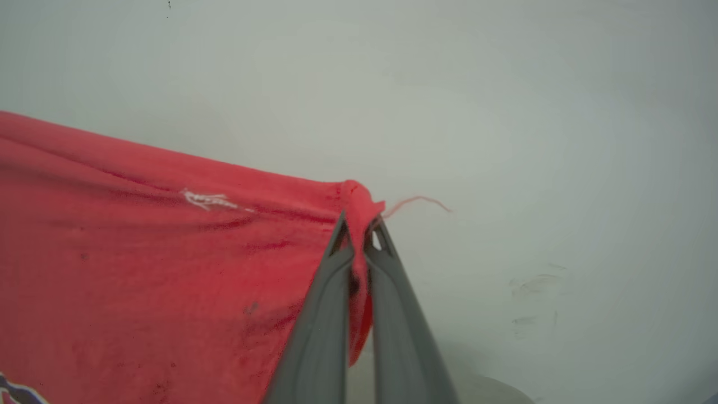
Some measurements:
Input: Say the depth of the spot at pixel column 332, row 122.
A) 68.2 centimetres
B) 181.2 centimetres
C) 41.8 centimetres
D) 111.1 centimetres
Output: C
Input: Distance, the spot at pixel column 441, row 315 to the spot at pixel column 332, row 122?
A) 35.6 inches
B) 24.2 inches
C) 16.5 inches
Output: C
